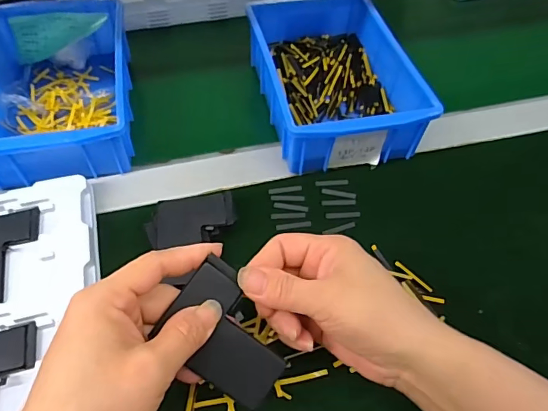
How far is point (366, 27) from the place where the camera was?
48.0 centimetres

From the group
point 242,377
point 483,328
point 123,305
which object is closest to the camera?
point 123,305

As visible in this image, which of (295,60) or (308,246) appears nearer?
(308,246)

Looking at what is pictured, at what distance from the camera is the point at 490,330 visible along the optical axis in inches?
13.13

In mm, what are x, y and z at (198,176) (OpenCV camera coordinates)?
(-70, -27, 407)

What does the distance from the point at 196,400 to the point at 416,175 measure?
0.28 m

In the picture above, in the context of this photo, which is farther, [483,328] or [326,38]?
[326,38]

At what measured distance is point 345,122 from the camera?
366mm

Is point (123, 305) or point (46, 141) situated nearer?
point (123, 305)

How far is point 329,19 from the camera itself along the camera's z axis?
50.1 centimetres

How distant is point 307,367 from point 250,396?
0.06 m

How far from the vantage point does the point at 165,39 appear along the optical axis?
0.56 metres

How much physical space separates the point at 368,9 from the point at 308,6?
6.5 cm

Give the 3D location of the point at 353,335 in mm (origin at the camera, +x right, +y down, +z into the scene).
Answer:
(42, 70, 239)

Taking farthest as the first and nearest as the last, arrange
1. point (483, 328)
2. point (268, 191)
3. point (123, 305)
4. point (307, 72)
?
point (307, 72), point (268, 191), point (483, 328), point (123, 305)

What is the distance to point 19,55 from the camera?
0.46 m

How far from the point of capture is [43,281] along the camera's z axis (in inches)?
12.66

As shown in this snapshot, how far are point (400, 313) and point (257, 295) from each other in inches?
3.12

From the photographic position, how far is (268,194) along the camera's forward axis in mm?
393

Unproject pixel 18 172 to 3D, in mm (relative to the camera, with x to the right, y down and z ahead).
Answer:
(-220, -28, 375)

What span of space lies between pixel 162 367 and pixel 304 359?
0.403 ft

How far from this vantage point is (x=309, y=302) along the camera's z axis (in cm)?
24.6

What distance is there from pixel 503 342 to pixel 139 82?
1.549 feet
